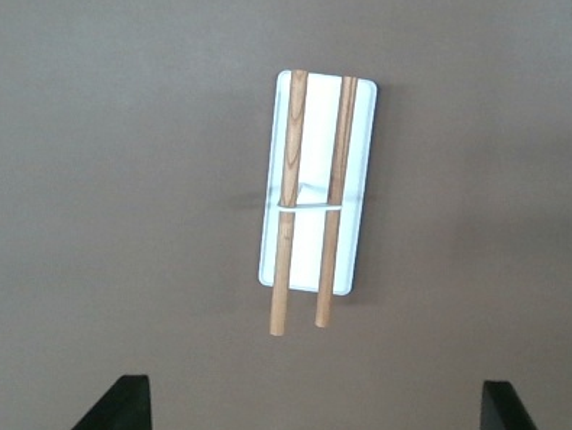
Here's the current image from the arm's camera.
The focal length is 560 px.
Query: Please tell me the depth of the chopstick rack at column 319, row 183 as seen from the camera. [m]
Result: Depth: 0.556 m.
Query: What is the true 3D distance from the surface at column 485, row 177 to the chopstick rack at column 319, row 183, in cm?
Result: I get 18.9 cm.
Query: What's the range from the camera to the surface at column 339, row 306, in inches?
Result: Approximately 25.6 in.
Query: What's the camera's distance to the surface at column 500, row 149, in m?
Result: The camera is 0.586 m from the surface at column 500, row 149.
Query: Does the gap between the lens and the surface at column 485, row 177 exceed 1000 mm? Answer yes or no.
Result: no
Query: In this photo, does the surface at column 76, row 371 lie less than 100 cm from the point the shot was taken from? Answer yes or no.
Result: yes
